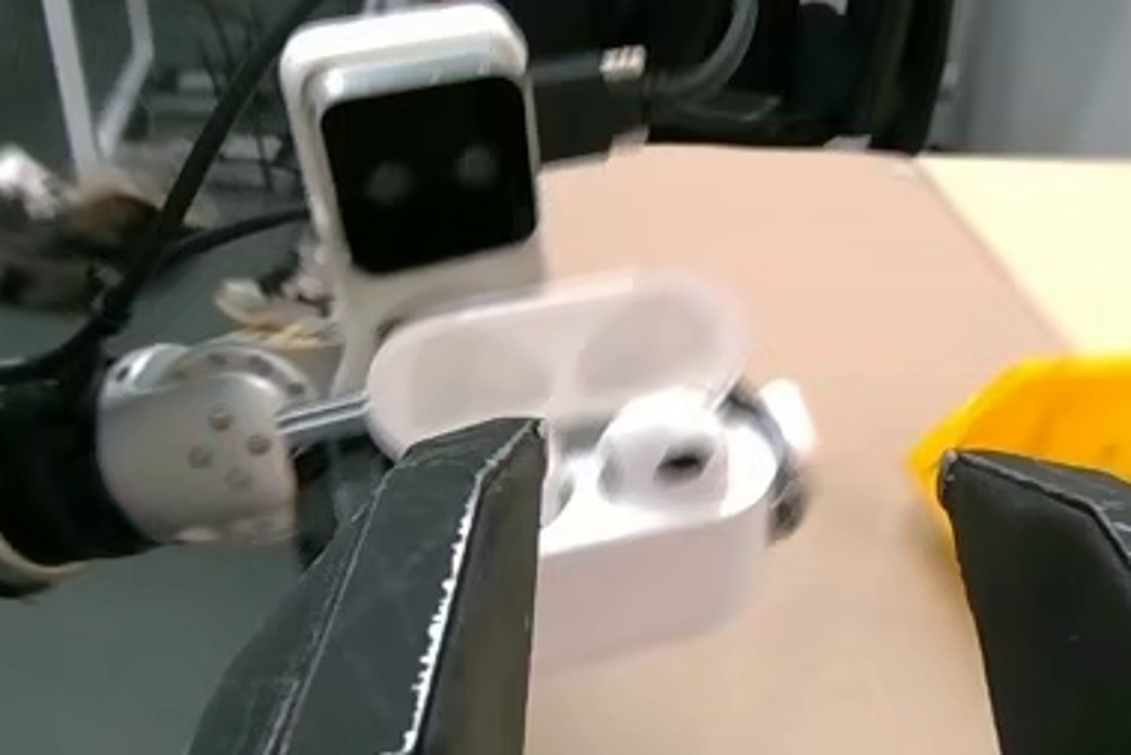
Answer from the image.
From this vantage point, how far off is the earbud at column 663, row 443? 15 centimeters or so.
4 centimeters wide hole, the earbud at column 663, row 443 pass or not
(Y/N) Y
